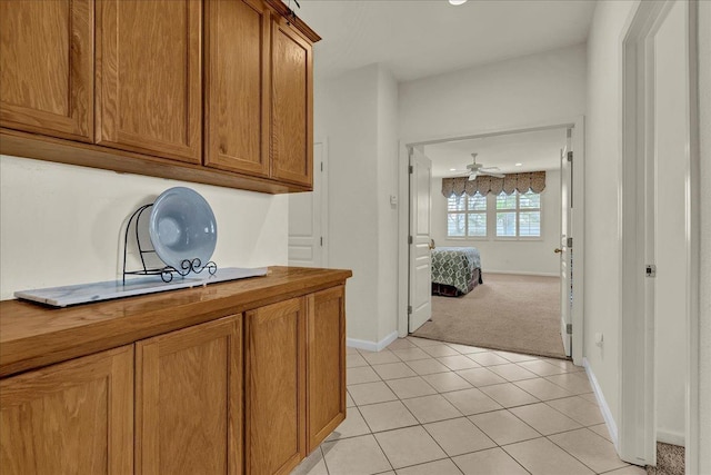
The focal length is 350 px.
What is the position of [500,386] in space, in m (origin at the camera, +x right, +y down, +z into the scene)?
(1.05, 1.08, 2.55)

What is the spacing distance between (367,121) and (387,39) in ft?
2.34

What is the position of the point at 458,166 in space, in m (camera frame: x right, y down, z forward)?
(2.37, -1.64, 8.10)

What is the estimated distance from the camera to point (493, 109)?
3.35 meters

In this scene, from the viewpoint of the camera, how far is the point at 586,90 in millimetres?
2979

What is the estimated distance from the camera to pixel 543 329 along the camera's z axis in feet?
13.1

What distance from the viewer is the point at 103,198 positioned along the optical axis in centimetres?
128

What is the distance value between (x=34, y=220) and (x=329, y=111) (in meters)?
2.88

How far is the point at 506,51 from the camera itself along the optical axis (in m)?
3.17

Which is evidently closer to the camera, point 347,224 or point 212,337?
point 212,337

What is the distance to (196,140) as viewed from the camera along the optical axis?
134 cm

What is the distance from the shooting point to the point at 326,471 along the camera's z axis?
165 cm

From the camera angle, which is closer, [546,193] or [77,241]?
[77,241]

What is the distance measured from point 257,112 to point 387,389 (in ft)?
6.55

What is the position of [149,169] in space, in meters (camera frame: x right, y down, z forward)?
(-0.79, -0.26, 1.34)

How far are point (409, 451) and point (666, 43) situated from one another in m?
2.51

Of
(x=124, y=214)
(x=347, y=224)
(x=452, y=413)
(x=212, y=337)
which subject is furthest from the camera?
(x=347, y=224)

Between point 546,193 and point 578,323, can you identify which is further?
point 546,193

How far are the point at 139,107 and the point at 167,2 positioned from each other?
0.41 m

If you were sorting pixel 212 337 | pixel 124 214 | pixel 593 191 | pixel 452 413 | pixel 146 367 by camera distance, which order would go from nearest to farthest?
pixel 146 367 → pixel 212 337 → pixel 124 214 → pixel 452 413 → pixel 593 191

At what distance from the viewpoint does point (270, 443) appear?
132cm

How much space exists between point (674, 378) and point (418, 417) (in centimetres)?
134

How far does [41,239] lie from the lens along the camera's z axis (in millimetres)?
1105
